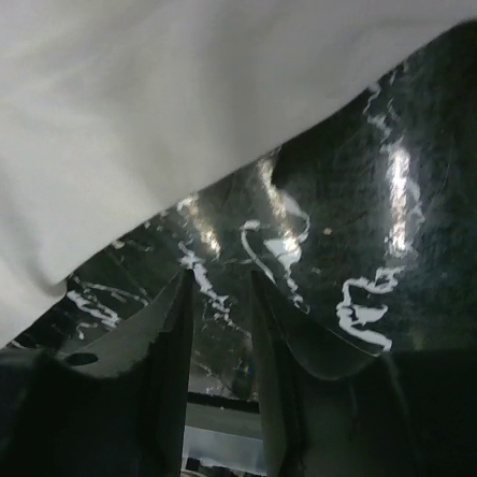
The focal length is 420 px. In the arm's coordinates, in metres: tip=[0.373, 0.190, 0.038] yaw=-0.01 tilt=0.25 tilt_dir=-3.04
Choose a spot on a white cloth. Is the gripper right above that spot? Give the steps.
White cloth: at (60, 98)
Going straight down, the gripper lands at: (237, 222)
Gap right in the image ≈ -0.047 m
Gap up in the image ≈ 0.061 m
Image right, in the arm's axes = (cos(yaw), sin(yaw)) = (cos(-0.01), sin(-0.01)) = (1.000, -0.010)
Image up, in the arm's axes = (-sin(yaw), cos(yaw)) = (0.010, 1.000)
Move = gap right × image right + gap up × image up = -0.047 × (1.000, -0.010) + 0.061 × (0.010, 1.000) = (-0.046, 0.061) m
New position = tip + move = (0.373, 0.190) + (-0.046, 0.061) = (0.327, 0.251) m
Distance to move = √((-0.046)² + 0.061²) = 0.076 m
Lined up (within 0.02 m)? 0.076 ≥ 0.02, so no
